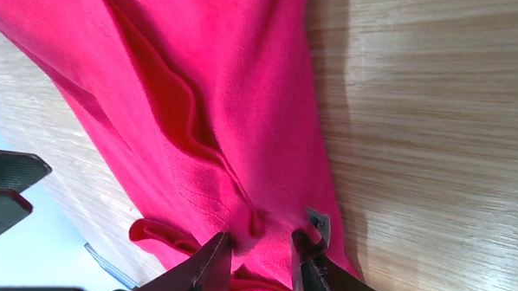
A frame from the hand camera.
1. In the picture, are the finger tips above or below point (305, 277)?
Above.
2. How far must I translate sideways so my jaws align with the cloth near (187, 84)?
2.6 centimetres to the left.
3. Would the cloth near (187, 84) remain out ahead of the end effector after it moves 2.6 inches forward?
Nope
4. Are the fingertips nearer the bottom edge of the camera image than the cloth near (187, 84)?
Yep.
